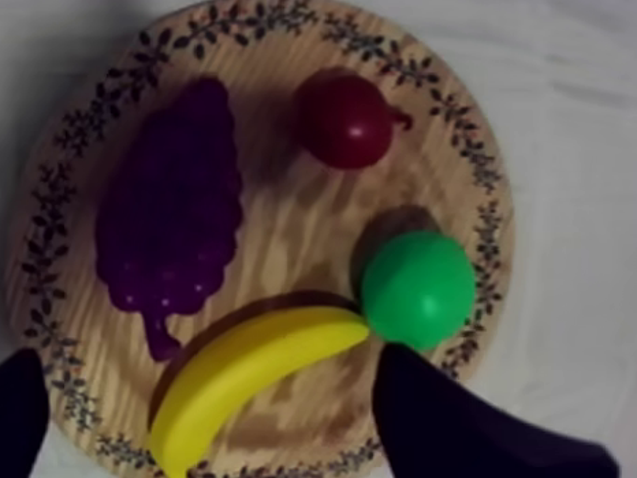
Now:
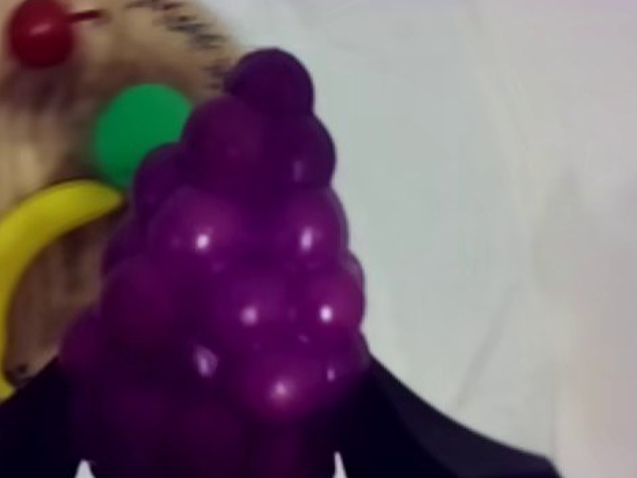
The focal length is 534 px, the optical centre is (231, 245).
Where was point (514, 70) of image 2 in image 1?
out of view
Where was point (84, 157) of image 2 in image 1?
[337, 272]
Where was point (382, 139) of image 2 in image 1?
[571, 302]
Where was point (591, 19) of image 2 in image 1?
out of view
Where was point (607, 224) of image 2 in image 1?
out of view
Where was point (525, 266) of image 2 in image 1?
[612, 420]
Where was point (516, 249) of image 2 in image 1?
[613, 405]
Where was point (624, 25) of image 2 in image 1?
out of view
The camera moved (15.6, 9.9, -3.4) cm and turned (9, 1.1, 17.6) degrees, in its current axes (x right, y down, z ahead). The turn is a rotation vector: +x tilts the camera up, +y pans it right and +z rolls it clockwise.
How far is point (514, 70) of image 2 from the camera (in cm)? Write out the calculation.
In image 1: out of view, so can't triangulate
Depth ≈ 42.7 cm
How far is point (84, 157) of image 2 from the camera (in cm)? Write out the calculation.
In image 1: (337, 272)
Lens distortion: too large to triangulate
Depth ≈ 32.8 cm
